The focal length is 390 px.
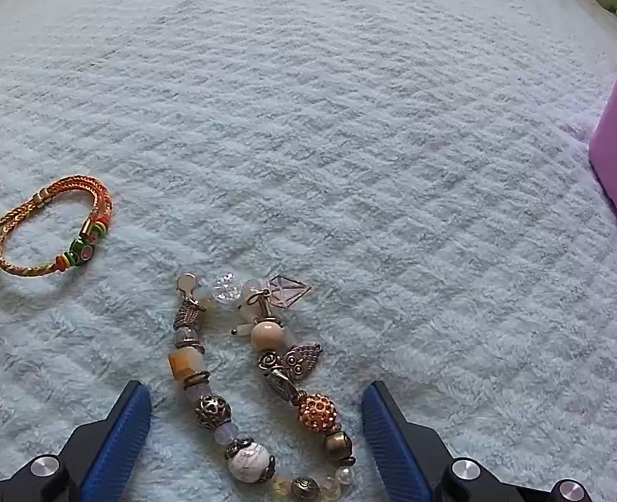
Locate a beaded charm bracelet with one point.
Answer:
(260, 393)

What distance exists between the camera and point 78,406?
99 millimetres

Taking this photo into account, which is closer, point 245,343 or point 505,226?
point 245,343

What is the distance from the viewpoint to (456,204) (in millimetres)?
157

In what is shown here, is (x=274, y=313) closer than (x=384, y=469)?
No

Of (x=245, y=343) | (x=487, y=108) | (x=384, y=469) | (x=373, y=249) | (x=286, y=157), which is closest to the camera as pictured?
(x=384, y=469)

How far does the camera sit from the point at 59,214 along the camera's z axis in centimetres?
14.0

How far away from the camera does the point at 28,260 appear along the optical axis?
0.127 metres

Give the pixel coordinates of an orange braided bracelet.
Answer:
[51, 231]

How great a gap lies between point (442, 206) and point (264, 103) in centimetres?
9.9

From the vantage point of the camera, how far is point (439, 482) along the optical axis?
0.071 meters

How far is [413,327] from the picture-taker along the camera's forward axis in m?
0.124

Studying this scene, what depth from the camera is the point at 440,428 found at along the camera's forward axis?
10.6cm

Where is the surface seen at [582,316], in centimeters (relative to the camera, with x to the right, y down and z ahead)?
(11.6, 2.2, 13.2)

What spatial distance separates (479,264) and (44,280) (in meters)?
0.167

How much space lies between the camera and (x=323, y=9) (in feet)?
0.876

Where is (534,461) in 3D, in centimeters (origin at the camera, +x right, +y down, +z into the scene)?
(7.9, 6.6, 10.0)

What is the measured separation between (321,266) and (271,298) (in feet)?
0.072

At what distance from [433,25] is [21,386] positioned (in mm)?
353
